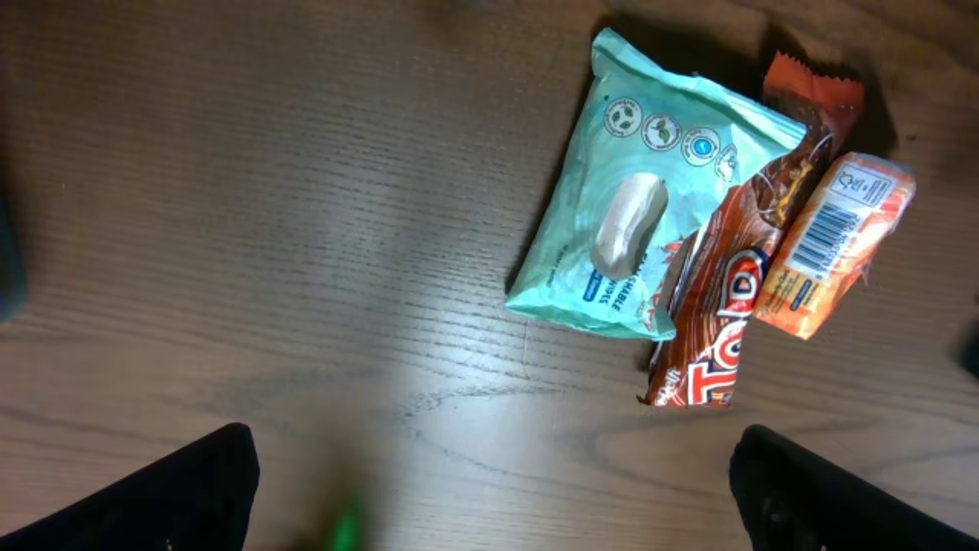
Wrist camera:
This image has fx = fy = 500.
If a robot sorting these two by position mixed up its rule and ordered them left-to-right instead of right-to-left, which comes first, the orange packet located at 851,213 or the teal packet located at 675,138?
The teal packet
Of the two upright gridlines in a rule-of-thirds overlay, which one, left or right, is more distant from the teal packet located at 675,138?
Left
